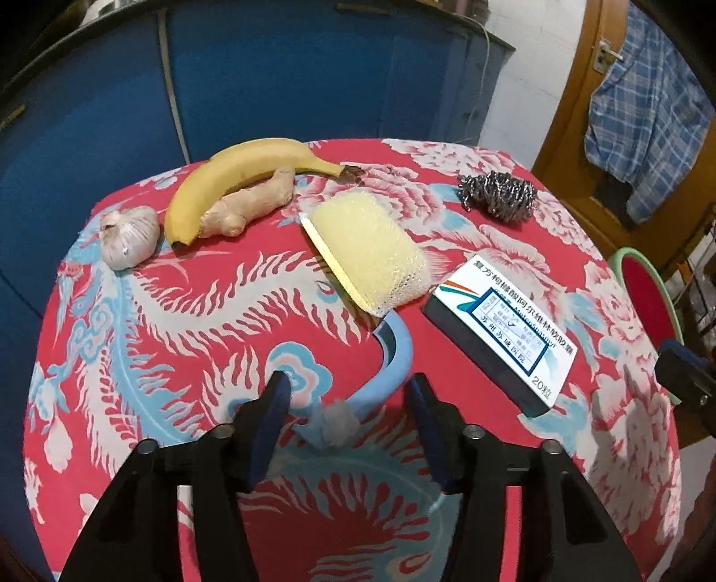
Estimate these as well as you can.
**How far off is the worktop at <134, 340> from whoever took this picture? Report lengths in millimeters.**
Maybe 128 mm.

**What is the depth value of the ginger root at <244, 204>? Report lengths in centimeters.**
Approximately 17.0 cm.

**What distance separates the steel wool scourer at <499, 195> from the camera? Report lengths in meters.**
Somewhere near 0.187 m.

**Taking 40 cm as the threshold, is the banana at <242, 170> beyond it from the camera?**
No.

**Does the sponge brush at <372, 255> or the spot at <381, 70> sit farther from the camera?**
The farther one is the spot at <381, 70>.

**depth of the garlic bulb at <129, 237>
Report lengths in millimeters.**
137 mm from the camera.

